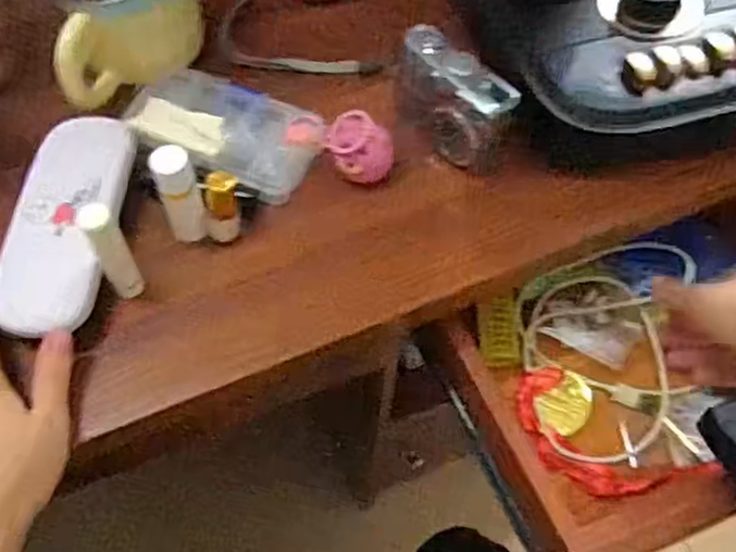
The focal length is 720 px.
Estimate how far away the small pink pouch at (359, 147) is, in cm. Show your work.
Opposite edges: (360, 109), (360, 186)
True span ≈ 4.9 cm
Span in pixels = 186 − 109 = 77 px
Depth = focal length × true span / span in pixels = 720 × 4.9 / 77 = 45.8 cm
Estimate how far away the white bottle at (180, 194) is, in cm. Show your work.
Opposite edges: (162, 145), (198, 242)
True span ≈ 6.3 cm
Span in pixels = √((198 − 162)² + (242 − 145)²) = 103 px
Depth = focal length × true span / span in pixels = 720 × 6.3 / 103 = 44.0 cm
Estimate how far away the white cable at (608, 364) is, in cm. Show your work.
Opposite edges: (630, 241), (629, 470)
True span ≈ 16.7 cm
Span in pixels = √((630 − 629)² + (470 − 241)²) = 229 px
Depth = focal length × true span / span in pixels = 720 × 16.7 / 229 = 52.5 cm
